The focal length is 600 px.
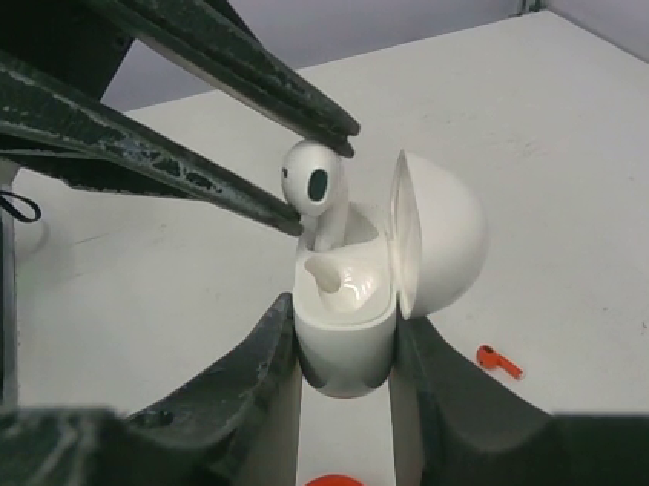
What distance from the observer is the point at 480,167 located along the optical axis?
555 millimetres

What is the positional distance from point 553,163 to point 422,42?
0.952ft

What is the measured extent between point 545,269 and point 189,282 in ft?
0.908

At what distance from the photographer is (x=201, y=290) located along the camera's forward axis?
18.35 inches

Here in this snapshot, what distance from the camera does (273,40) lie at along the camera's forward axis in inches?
30.67

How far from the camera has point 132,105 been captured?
756mm

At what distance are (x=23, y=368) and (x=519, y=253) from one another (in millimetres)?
375

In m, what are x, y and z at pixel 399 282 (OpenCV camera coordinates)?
(0.015, 0.008, 0.119)

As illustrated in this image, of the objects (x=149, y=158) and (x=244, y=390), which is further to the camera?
(x=149, y=158)

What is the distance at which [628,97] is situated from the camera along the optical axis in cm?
62.9

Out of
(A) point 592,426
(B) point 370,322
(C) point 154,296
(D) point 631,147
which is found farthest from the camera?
(D) point 631,147

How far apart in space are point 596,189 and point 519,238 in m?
0.102

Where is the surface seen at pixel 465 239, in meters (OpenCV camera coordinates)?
(0.026, -0.001, 0.110)

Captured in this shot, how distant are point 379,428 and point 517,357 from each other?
0.107 meters

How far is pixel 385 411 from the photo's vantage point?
0.374m

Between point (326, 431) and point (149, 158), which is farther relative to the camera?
point (326, 431)

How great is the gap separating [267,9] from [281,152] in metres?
0.254

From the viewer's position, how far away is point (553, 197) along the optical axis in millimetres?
514

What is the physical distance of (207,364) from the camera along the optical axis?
0.414 metres

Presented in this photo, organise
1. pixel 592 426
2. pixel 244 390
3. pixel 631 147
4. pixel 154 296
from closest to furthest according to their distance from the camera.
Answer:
pixel 592 426 < pixel 244 390 < pixel 154 296 < pixel 631 147

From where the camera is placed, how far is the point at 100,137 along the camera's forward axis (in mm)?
110

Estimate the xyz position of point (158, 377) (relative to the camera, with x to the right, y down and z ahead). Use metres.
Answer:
(-0.111, 0.091, 0.408)

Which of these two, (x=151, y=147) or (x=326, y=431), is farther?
(x=326, y=431)
